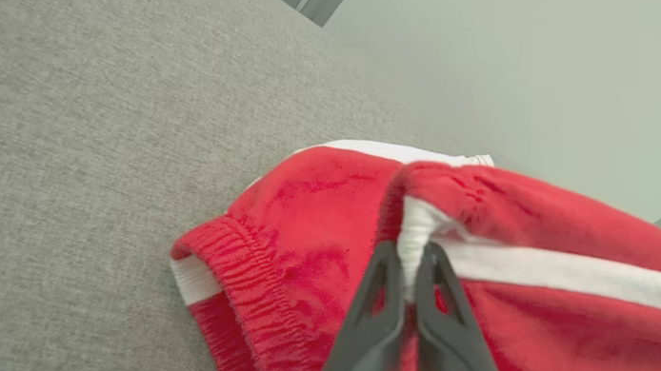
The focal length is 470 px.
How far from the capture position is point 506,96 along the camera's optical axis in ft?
2.633

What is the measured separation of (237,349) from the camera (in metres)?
0.159

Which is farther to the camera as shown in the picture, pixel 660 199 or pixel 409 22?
pixel 660 199

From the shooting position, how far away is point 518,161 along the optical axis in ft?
2.961

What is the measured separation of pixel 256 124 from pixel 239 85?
1.10 inches

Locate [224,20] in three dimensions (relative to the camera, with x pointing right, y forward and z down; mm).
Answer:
(-63, 302, -99)

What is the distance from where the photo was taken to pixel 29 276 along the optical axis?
0.145 m

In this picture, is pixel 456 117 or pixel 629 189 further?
pixel 629 189

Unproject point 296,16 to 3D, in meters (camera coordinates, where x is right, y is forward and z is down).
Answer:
(-0.025, 0.389, -0.133)

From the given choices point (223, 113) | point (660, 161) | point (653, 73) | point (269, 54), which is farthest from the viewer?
point (660, 161)

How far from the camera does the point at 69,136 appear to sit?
182 millimetres

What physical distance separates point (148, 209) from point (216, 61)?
113mm

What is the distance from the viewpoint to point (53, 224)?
158 mm

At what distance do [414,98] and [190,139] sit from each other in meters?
0.263

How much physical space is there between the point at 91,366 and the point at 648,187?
114.0 cm

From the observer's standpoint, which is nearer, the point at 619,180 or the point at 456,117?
the point at 456,117

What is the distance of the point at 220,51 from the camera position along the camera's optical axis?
274 millimetres

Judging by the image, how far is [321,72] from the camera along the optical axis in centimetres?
33.7

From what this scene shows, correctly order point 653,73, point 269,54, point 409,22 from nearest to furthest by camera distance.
point 269,54
point 409,22
point 653,73

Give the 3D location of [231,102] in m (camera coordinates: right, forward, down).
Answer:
(-0.049, 0.249, -0.042)

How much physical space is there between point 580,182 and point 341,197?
0.933m

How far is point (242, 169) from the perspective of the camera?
0.729 feet

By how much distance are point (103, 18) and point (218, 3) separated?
96 mm
